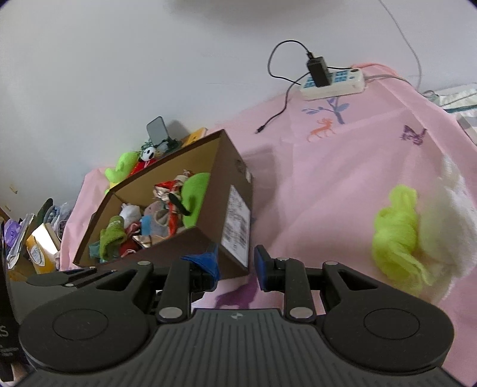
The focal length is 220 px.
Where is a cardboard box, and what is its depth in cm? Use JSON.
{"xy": [234, 196], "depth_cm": 29.6}
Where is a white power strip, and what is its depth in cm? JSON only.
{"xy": [348, 81], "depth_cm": 41.1}
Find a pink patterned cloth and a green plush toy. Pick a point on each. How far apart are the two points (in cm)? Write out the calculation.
Pink patterned cloth: at (320, 192), depth ≈ 29.6 cm
Green plush toy: at (194, 188), depth ≈ 28.0 cm
Difference in the image plane ≈ 17.1 cm
Depth difference = 29.6 - 28.0 = 1.6 cm
Total distance = sqrt(difference in the image plane^2 + depth difference^2) = sqrt(17.1^2 + 1.6^2) = 17.2 cm
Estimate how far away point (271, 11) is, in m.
0.417
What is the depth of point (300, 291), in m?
0.068
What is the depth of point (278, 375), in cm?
3.5
